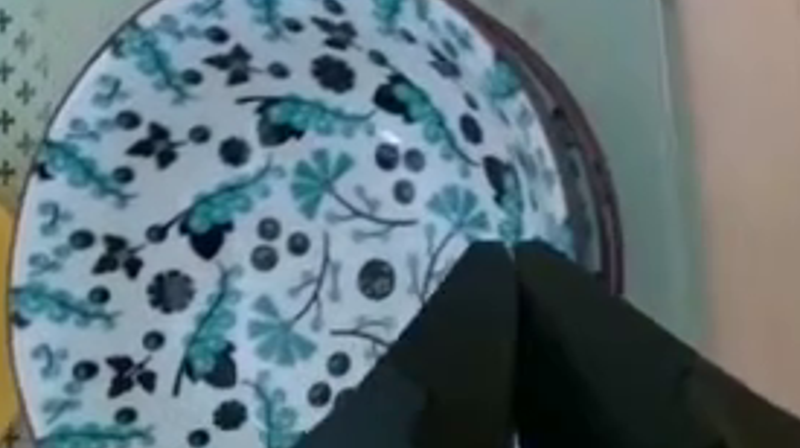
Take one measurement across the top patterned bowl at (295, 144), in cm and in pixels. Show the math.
Physical size: about 11.0 cm
Edges: (15, 362), (496, 45)
Apparent size = sqrt((496 - 15)^2 + (362 - 45)^2) = 576 px
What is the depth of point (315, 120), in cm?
21.2
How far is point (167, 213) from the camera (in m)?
0.208
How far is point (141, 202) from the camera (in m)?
0.205
